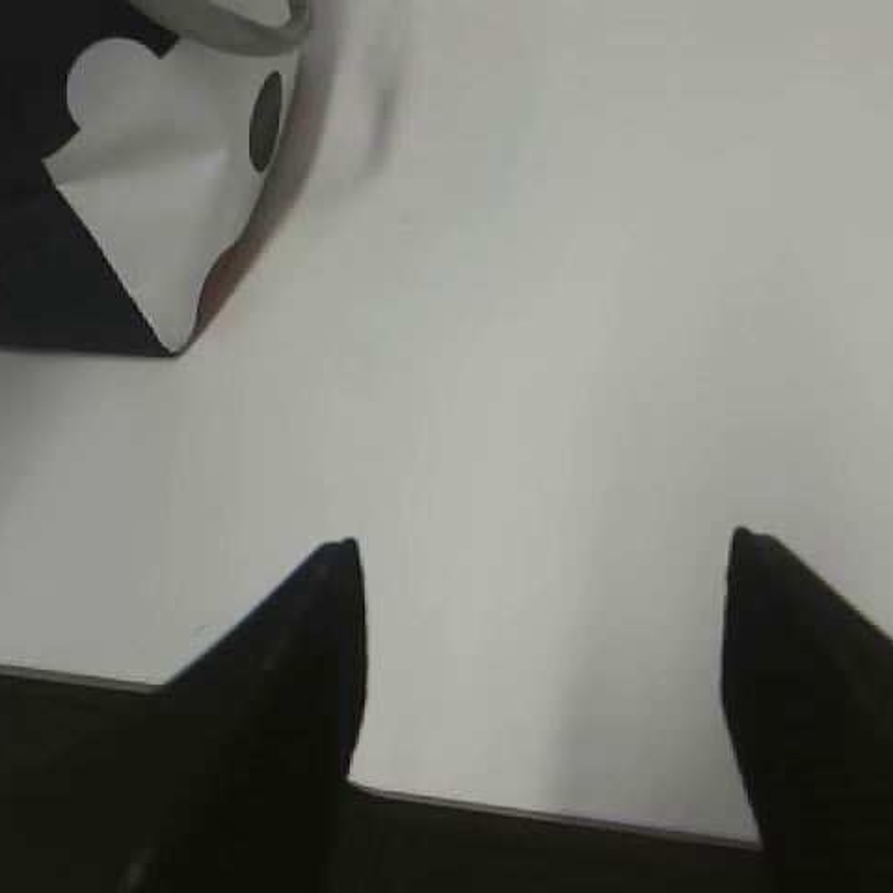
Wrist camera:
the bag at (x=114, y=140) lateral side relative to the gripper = Left
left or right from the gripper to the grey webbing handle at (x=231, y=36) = Left
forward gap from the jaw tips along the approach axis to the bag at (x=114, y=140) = 276mm
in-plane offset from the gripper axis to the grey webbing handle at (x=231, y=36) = 121mm to the left and 58mm up
